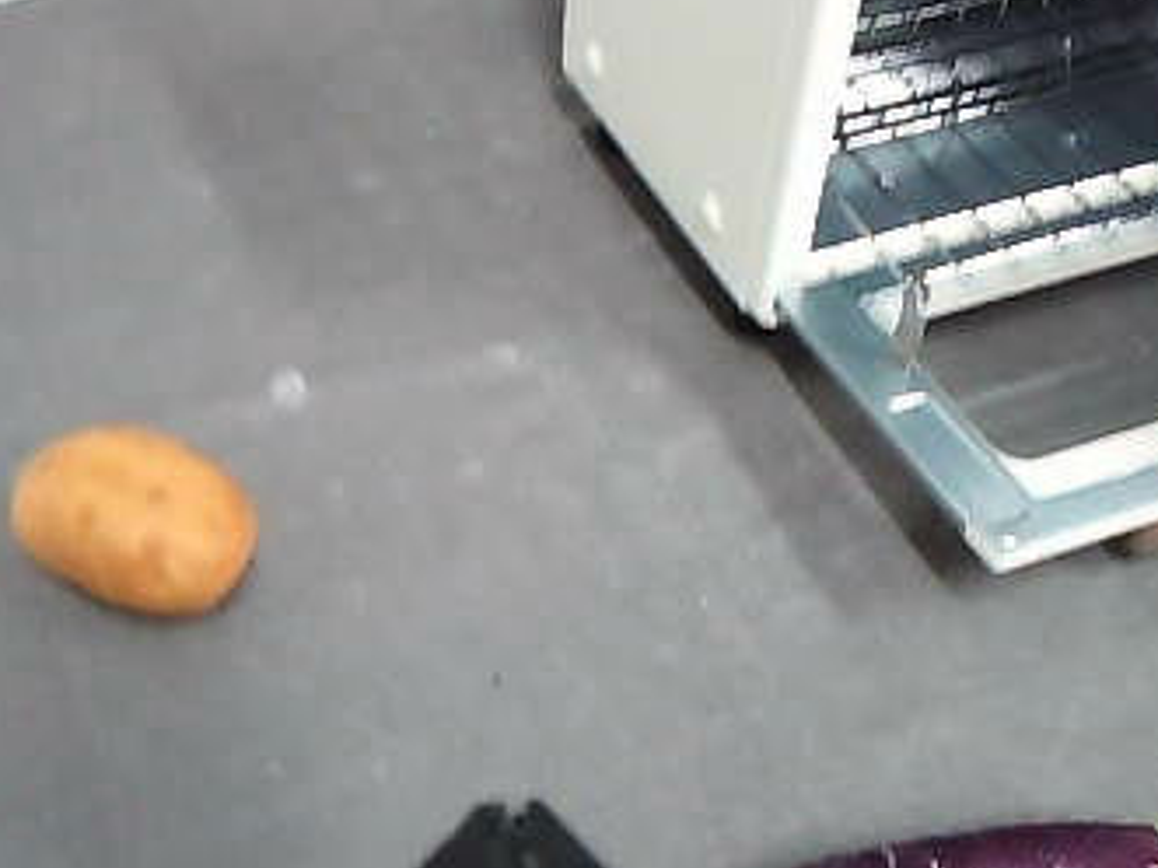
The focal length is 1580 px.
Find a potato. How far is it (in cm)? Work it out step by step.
Location: (120, 512)
Endpoints: (25, 462), (244, 571)
Apparent size = √((244 − 25)² + (571 − 462)²) = 245 px
Real size ≈ 8.9 cm
Distance = focal length × real size / apparent size = 1580 × 8.9 / 245 = 57.4 cm
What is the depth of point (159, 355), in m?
0.671
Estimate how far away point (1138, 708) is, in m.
0.565
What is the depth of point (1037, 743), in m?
0.554
